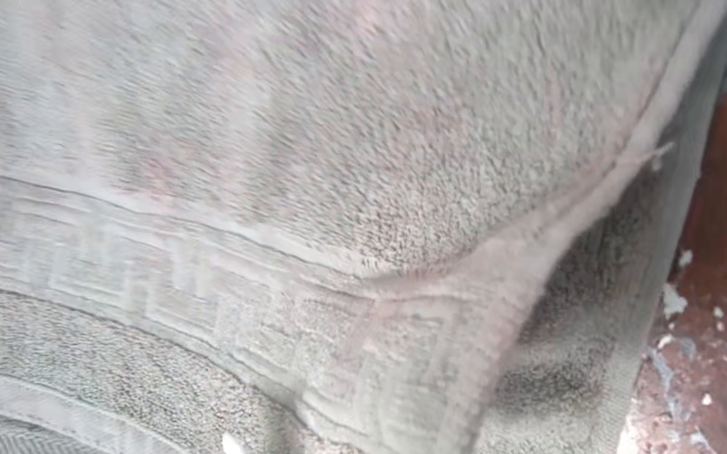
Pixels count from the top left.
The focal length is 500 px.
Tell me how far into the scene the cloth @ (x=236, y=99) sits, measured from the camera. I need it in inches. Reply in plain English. The camera is separated from the cloth @ (x=236, y=99) by 6.6 inches.
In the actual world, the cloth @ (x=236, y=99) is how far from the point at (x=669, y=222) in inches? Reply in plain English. In the real scene, the cloth @ (x=236, y=99) and the point at (x=669, y=222) are separated by 5.2 inches, point to point.
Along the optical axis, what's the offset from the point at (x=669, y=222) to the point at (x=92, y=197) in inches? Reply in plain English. The point at (x=92, y=197) sits deeper in the scene than the point at (x=669, y=222), by 2.6 inches.
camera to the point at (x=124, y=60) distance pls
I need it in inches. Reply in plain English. From the viewpoint of this photo, the point at (x=124, y=60) is 7.2 inches away.
